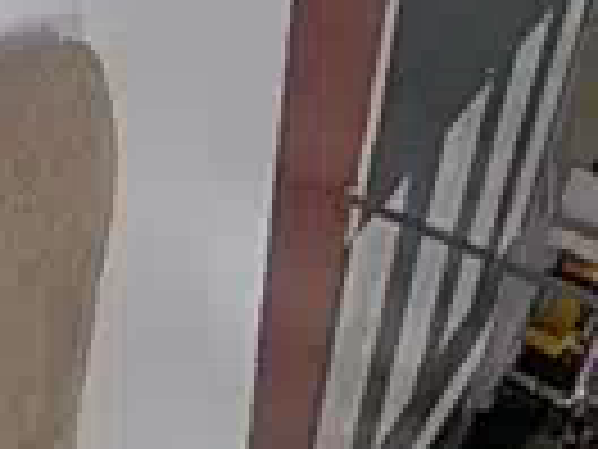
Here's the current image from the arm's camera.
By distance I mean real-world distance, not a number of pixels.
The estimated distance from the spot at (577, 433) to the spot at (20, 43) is 35 ft.
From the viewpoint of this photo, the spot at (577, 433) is 34 ft away.
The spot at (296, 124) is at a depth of 10 ft.
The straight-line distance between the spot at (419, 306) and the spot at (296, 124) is 9 ft.
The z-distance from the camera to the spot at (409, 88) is 13 ft.
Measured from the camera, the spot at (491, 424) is 32 ft away.
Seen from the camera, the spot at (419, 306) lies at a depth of 18 ft.
